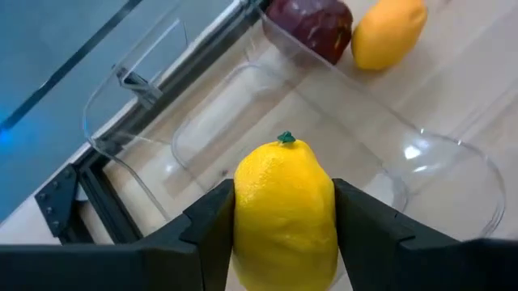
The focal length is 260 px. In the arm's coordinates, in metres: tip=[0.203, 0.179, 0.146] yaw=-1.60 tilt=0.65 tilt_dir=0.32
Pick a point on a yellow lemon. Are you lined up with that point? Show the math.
Yellow lemon: pixel (285, 214)
Spot straight below the gripper: (285, 193)
Gap right in the image ≈ 0.003 m
Gap up in the image ≈ -0.009 m
Image right, in the arm's axes = (cos(yaw), sin(yaw)) = (cos(-1.60), sin(-1.60)) = (-0.029, -1.000)
Image up, in the arm's axes = (-sin(yaw), cos(yaw)) = (1.000, -0.029)
Move = gap right × image right + gap up × image up = 0.003 × (-0.029, -1.000) + (-0.009) × (1.000, -0.029) = (-0.009, -0.003) m
Target = tip + move = (0.203, 0.179) + (-0.009, -0.003) = (0.194, 0.176) m
Distance to move = √((-0.009)² + (-0.003)²) = 0.009 m
Lined up (within 0.02 m)? 0.009 < 0.02, so yes
